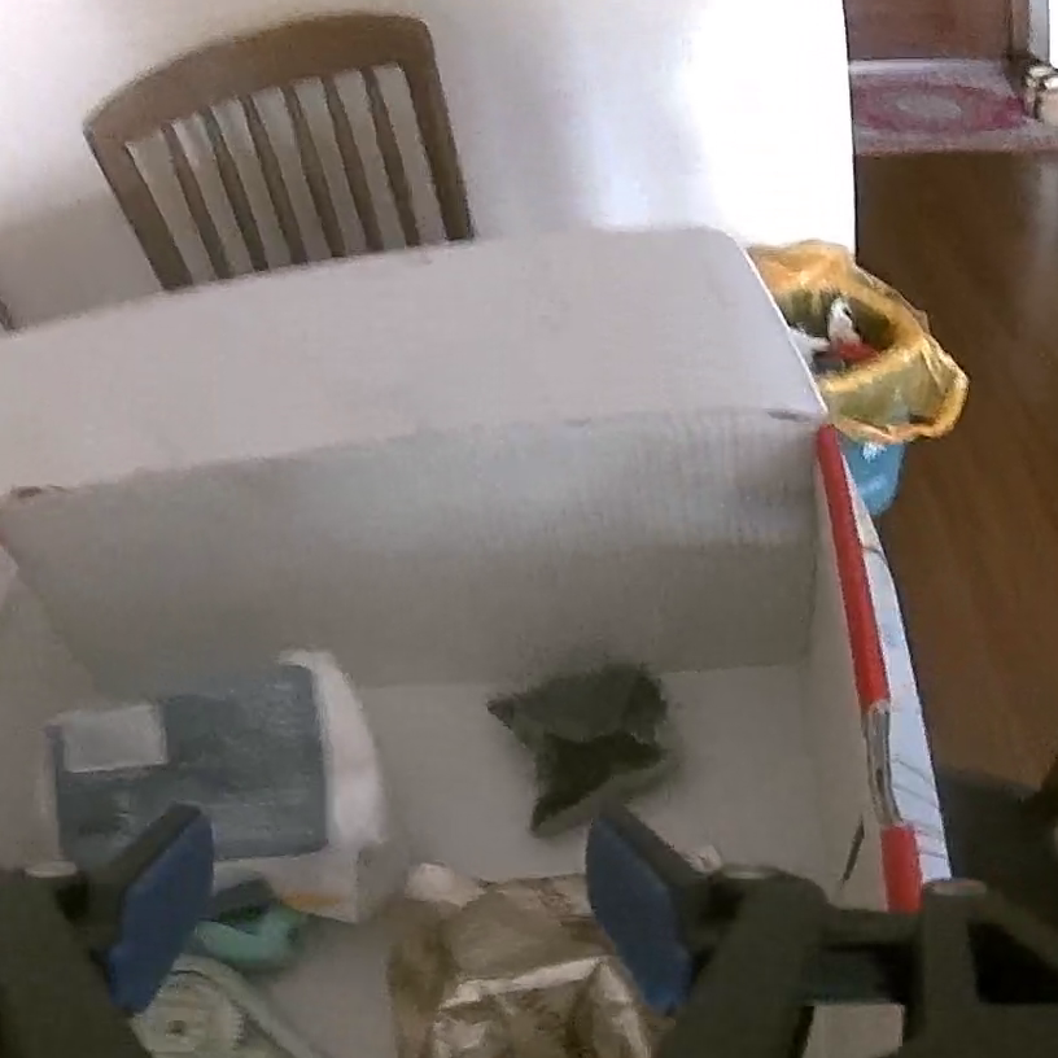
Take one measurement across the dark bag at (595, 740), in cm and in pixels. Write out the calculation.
Real size: about 4.7 cm
Opposite edges: (532, 763), (668, 715)
Size in the image = sqrt((668 - 532)^2 + (763 - 715)^2) = 144 px
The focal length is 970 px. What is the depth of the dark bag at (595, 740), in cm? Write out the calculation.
Distance from the camera = focal length * real size / size in the image = 970 * 4.7 / 144 = 31.7 cm
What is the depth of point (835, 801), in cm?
24.3
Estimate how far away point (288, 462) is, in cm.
28.9
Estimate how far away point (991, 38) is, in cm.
214.5
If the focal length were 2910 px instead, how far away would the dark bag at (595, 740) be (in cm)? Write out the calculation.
Distance from the camera = focal length * real size / size in the image = 2910 * 4.7 / 144 = 95.0 cm
